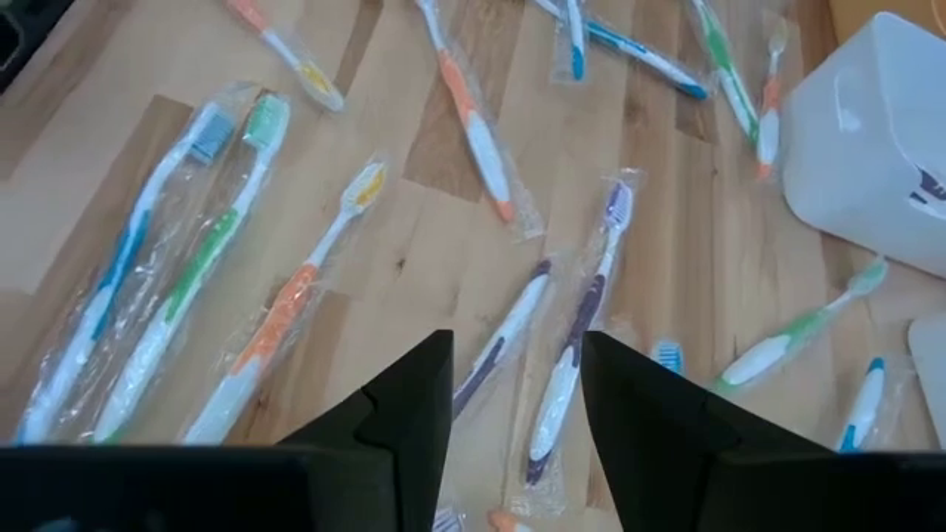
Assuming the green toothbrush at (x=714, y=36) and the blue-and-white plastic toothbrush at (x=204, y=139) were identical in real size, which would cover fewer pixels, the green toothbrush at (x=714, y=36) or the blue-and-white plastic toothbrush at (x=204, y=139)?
The green toothbrush.
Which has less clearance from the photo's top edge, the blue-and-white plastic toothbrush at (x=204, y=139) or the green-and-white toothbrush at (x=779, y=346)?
The blue-and-white plastic toothbrush.
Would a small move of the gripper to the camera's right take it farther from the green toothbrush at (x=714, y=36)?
No.
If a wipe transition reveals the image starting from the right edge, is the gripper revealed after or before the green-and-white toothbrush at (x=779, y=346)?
After.
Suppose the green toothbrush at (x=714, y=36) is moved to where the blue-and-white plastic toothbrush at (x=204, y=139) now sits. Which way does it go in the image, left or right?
Left.
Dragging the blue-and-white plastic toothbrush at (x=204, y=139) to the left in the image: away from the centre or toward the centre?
Away from the centre.
